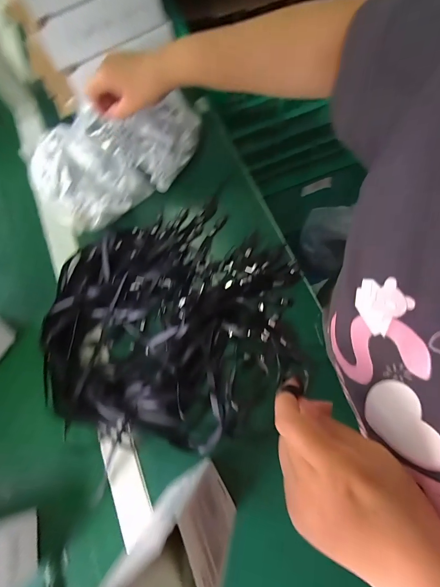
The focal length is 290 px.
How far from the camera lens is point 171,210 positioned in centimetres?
51.3

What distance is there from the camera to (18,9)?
45.4cm

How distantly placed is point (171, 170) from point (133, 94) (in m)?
0.110

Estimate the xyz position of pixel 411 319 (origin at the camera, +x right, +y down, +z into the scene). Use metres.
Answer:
(0.123, 0.017, 0.183)

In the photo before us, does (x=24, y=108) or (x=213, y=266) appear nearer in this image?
(x=213, y=266)

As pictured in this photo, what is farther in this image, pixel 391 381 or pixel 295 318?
pixel 295 318

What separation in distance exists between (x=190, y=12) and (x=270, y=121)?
0.237 m

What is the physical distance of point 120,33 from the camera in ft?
1.508

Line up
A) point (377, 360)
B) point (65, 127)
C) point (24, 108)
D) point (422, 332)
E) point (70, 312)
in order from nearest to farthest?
point (422, 332), point (377, 360), point (70, 312), point (65, 127), point (24, 108)

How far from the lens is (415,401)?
0.186 meters

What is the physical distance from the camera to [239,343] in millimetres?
385

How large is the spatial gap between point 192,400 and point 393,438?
8.53 inches

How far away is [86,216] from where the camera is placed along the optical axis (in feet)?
1.434

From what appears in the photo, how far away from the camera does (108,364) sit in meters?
0.389

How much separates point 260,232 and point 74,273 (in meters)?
0.290

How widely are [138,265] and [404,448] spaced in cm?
36.7

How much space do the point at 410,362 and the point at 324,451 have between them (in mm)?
80

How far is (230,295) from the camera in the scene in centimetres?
39.4

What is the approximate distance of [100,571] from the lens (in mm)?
328

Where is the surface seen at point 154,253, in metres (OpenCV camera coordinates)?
(-0.099, -0.060, 0.431)

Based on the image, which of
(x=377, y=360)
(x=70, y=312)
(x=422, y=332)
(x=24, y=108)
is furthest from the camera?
(x=24, y=108)

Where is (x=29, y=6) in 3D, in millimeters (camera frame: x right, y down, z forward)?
(-299, -449, 447)

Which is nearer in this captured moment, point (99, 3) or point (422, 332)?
point (422, 332)
